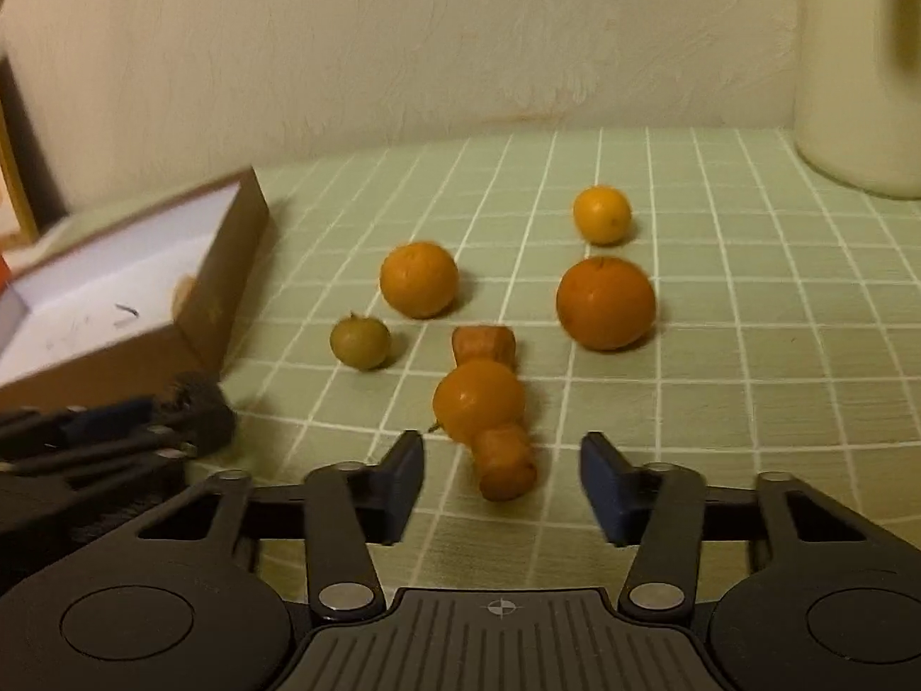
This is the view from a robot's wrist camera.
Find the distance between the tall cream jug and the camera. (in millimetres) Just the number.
219
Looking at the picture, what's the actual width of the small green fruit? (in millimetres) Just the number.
30
